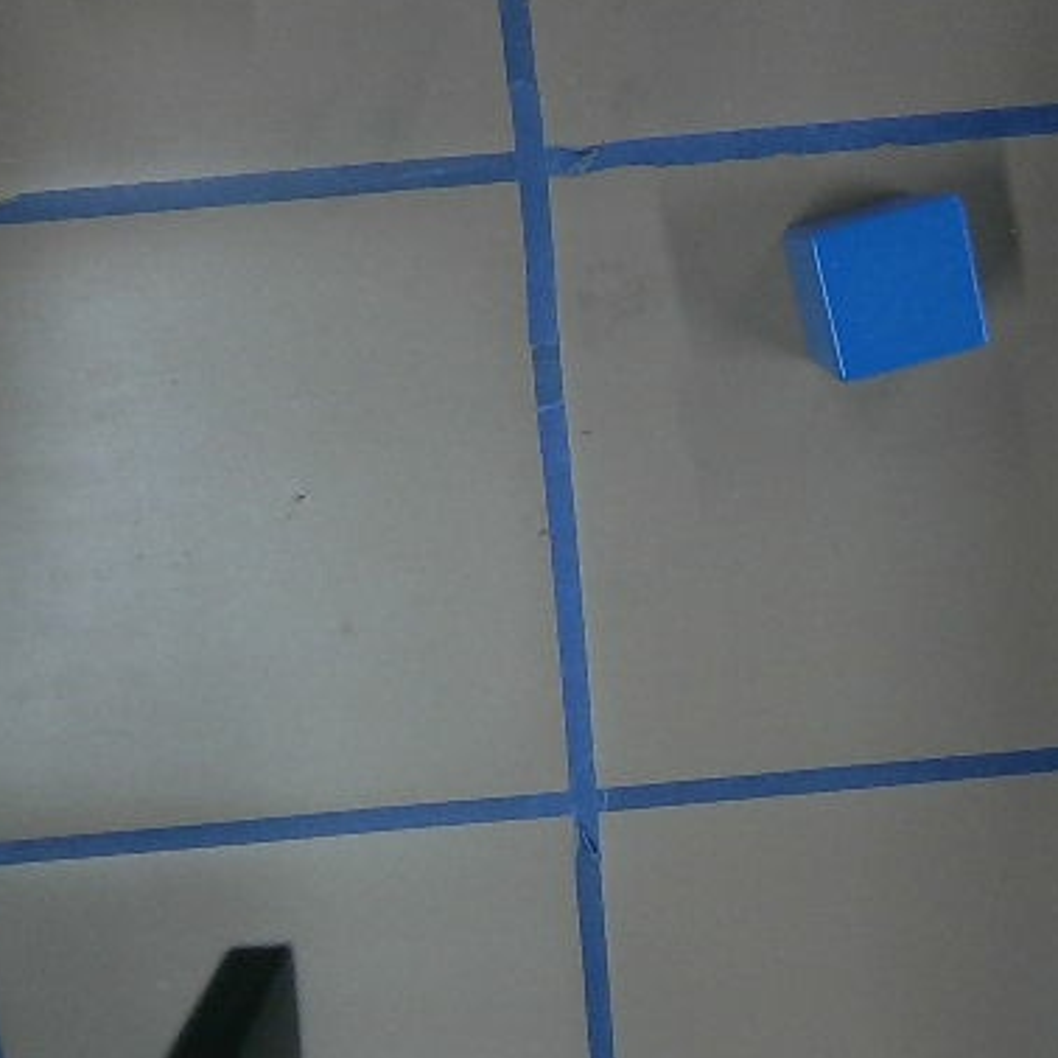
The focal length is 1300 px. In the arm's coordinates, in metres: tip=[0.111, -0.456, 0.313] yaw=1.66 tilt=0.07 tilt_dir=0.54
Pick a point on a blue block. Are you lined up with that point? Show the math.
Blue block: at (883, 275)
Spot straight below the gripper: (597, 509)
Error right in the image ≈ 0.089 m
Error up in the image ≈ 0.081 m
Image right, in the arm's axes = (cos(yaw), sin(yaw)) = (cos(1.66), sin(1.66)) = (-0.089, 0.996)
Image up, in the arm's axes = (-sin(yaw), cos(yaw)) = (-0.996, -0.089)
Move = error right × image right + error up × image up = 0.089 × (-0.089, 0.996) + 0.081 × (-0.996, -0.089) = (-0.089, 0.081) m
Goal = tip + move = (0.111, -0.456) + (-0.089, 0.081) = (0.022, -0.375) m
Distance to move = √((-0.089)² + 0.081²) = 0.120 m
Lined up (within 0.02 m)? 0.120 ≥ 0.02, so no
